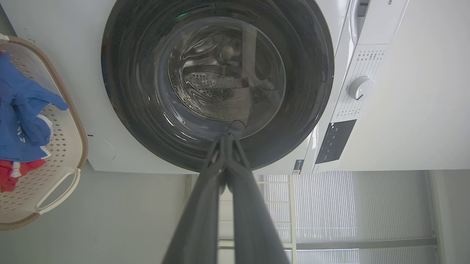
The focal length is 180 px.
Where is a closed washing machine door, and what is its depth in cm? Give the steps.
Pixel: (129, 84)
Edges: (107, 85), (331, 85)
Span in the image = 331 - 107 = 224 px
Real span ≈ 48.4 cm
Depth = focal length * real span / span in the image = 180 * 48.4 / 224 = 38.9 cm
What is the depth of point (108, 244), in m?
0.709
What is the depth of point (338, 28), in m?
0.357
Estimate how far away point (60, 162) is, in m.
0.409
